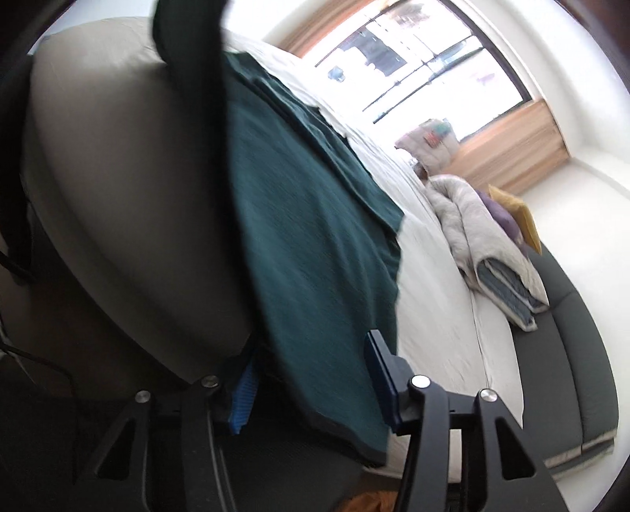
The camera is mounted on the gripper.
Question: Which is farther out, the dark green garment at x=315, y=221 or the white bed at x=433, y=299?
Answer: The white bed.

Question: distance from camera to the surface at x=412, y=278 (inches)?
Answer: 16.4 inches.

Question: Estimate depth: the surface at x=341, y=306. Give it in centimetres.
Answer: 20.9 centimetres.

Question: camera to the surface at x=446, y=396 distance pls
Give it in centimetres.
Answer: 6.7 centimetres.

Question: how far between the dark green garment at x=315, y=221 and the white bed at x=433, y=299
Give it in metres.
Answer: 0.355 metres.

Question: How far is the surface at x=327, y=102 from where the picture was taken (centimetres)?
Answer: 69.4 centimetres.

